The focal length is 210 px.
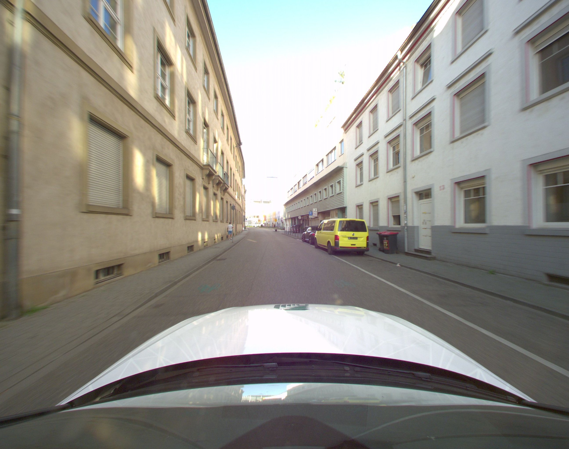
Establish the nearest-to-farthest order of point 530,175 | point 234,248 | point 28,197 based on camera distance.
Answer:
point 28,197 → point 530,175 → point 234,248

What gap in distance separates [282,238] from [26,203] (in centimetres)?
2053

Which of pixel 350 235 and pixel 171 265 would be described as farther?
pixel 350 235

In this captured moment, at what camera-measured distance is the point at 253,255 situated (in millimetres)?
10495

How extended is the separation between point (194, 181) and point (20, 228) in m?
8.65

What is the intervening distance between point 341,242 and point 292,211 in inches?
1236

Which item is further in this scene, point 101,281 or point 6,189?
point 101,281

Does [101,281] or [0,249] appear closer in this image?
[0,249]

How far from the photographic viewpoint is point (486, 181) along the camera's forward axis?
21.3 ft

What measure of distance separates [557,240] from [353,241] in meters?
6.41

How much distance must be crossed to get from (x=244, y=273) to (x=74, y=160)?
15.7 feet

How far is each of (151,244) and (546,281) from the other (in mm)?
11103

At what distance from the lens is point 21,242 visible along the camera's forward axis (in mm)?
3453

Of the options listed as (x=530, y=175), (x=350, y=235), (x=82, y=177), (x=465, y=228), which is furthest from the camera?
(x=350, y=235)

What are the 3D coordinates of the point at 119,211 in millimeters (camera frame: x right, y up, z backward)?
(-4506, 313, -5671)

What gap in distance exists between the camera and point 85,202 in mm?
4653

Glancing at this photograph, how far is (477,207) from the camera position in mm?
7730

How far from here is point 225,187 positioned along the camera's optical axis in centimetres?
1978

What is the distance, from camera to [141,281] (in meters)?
5.54

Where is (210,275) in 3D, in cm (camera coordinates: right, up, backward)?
(-244, -162, -665)

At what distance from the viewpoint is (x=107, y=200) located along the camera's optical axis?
5554 millimetres

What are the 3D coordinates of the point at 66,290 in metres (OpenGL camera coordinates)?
(-4.41, -1.32, -4.24)

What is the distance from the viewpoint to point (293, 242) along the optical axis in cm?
1825
